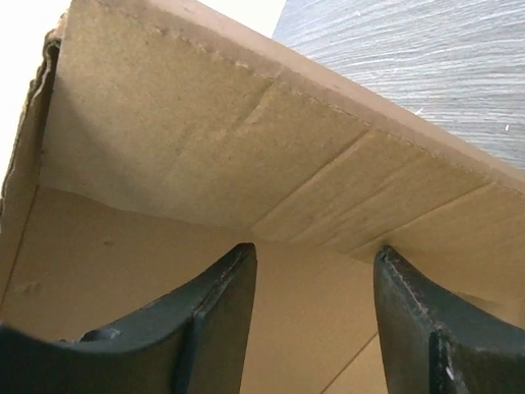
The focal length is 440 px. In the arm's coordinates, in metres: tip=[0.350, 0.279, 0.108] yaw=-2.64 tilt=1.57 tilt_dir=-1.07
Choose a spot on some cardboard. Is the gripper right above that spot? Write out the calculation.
Cardboard: at (200, 145)
Spot straight below the gripper: (311, 255)
Gap right in the image ≈ 0.029 m (as if seen from straight overhead; perspective puts the point's pixel left of the landing spot)
Gap up in the image ≈ -0.003 m
Image right, in the arm's axes = (cos(yaw), sin(yaw)) = (cos(-2.64), sin(-2.64)) = (-0.877, -0.481)
Image up, in the arm's axes = (-sin(yaw), cos(yaw)) = (0.481, -0.877)
Move = gap right × image right + gap up × image up = 0.029 × (-0.877, -0.481) + (-0.003) × (0.481, -0.877) = (-0.027, -0.011) m
New position = tip + move = (0.350, 0.279) + (-0.027, -0.011) = (0.323, 0.268) m
Distance to move = √((-0.027)² + (-0.011)²) = 0.029 m
Lined up (within 0.02 m)? 0.029 ≥ 0.02, so no
